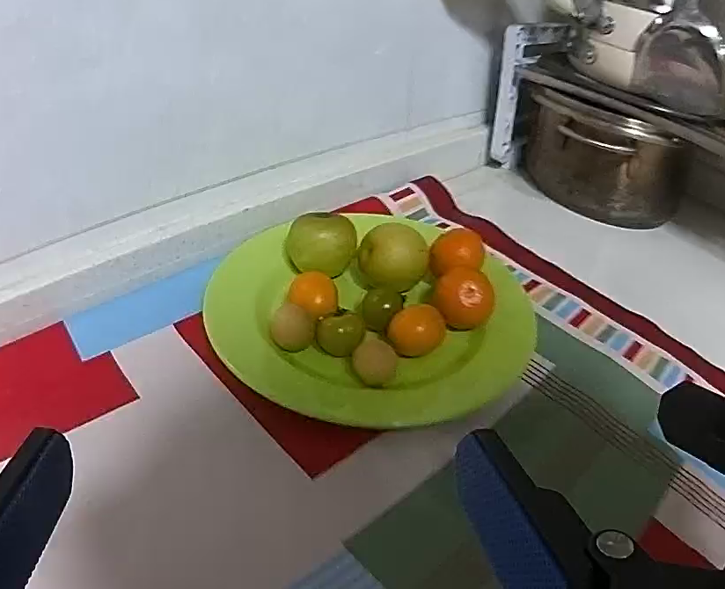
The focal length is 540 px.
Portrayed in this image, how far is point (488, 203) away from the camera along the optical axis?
53.4 centimetres

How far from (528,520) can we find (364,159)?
429 mm

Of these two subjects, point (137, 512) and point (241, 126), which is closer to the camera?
point (137, 512)

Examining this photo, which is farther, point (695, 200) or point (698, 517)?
point (695, 200)

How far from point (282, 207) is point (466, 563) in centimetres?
29.9

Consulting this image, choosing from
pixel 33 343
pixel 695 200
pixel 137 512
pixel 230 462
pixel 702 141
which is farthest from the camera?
pixel 695 200

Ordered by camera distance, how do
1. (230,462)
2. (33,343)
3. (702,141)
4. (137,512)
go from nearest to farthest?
(137,512) → (230,462) → (33,343) → (702,141)

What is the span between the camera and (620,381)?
33.6 cm

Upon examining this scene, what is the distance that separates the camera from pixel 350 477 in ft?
0.874

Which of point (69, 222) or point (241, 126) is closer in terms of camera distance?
point (69, 222)

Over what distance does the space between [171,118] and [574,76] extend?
400mm

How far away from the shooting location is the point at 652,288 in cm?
43.4

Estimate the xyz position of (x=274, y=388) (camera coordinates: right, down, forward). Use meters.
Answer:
(-0.047, 0.051, 0.287)

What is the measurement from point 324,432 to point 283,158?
23.1 centimetres

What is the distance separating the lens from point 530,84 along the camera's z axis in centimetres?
52.4

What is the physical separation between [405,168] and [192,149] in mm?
223

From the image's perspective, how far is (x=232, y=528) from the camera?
236 millimetres

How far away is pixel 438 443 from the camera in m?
0.289

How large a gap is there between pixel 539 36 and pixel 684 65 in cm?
18.1

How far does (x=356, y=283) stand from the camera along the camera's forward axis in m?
0.394

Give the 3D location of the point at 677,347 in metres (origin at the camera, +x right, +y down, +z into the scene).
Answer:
(0.248, 0.041, 0.369)

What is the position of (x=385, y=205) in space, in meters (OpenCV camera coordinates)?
(0.021, -0.078, 0.471)

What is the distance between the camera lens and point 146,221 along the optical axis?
0.358 m
